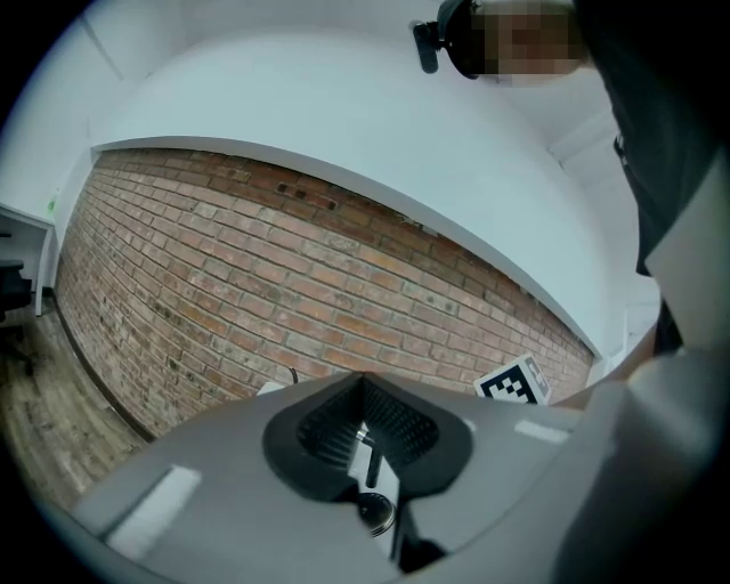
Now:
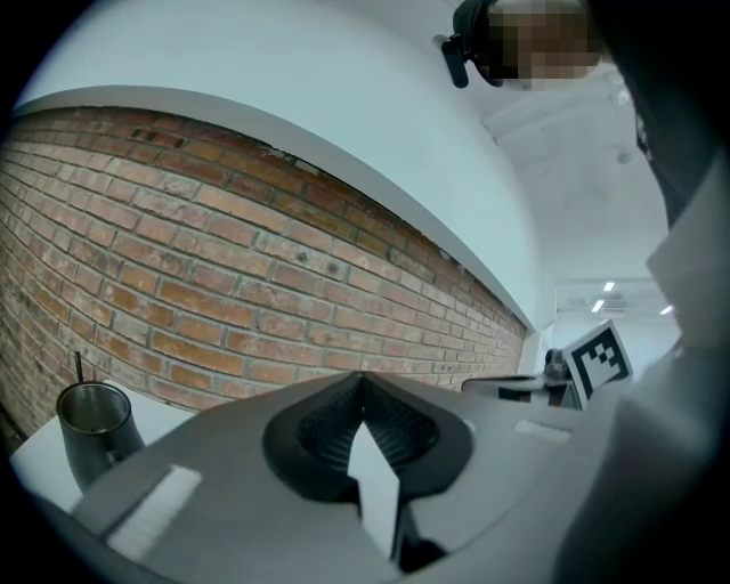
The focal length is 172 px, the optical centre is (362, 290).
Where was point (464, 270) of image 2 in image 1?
[538, 303]
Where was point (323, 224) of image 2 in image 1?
[443, 275]
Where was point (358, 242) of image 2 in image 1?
[465, 286]
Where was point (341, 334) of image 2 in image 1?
[451, 353]
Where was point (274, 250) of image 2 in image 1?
[414, 295]
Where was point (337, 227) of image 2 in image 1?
[451, 276]
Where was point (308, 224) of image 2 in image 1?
[434, 275]
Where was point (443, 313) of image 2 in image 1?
[520, 339]
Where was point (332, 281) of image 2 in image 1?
[448, 315]
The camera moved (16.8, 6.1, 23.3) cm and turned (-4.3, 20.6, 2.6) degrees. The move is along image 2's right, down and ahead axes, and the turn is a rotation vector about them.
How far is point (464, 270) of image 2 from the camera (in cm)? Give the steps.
Match in image 1: (538, 303)
Lens distortion: too large to triangulate
Depth ≈ 78.0 cm
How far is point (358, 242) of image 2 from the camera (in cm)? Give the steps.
Match in image 1: (465, 286)
Lens distortion: too large to triangulate
Depth ≈ 48.4 cm
